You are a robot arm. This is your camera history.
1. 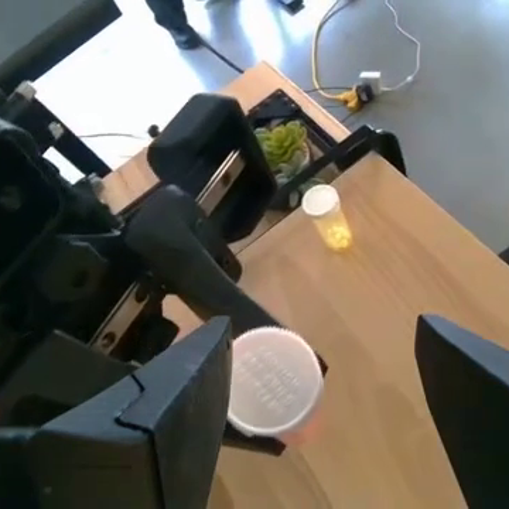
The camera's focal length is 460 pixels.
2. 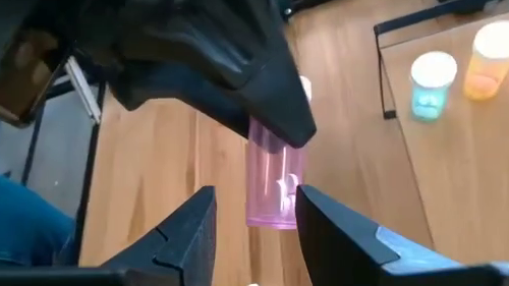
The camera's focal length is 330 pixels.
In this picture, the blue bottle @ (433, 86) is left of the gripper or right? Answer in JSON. {"answer": "right"}
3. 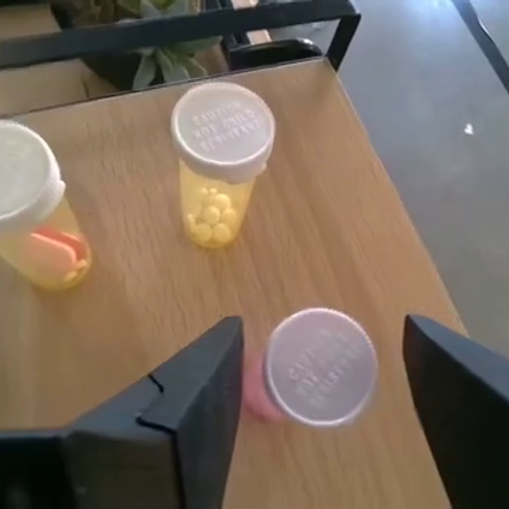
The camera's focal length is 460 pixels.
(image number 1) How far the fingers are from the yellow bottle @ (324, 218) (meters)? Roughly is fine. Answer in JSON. {"answer_m": 0.22}
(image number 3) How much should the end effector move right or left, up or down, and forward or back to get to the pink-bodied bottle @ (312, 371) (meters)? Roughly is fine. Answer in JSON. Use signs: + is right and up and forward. {"right_m": 0.00, "up_m": 0.00, "forward_m": -0.01}
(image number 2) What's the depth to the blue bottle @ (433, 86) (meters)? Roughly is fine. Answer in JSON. {"answer_m": 0.22}
